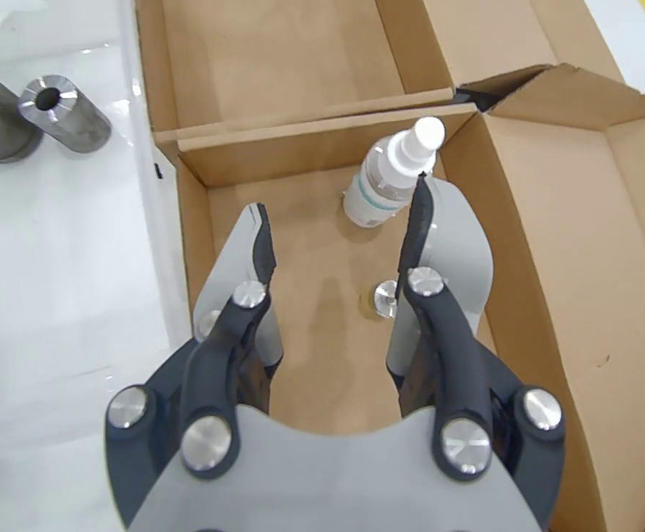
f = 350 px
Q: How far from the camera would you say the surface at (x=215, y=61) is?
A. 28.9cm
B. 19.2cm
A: A.
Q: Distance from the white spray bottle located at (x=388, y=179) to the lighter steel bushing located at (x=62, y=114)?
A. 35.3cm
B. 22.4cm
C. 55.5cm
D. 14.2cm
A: B.
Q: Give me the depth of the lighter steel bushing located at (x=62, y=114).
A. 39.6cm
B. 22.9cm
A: B.
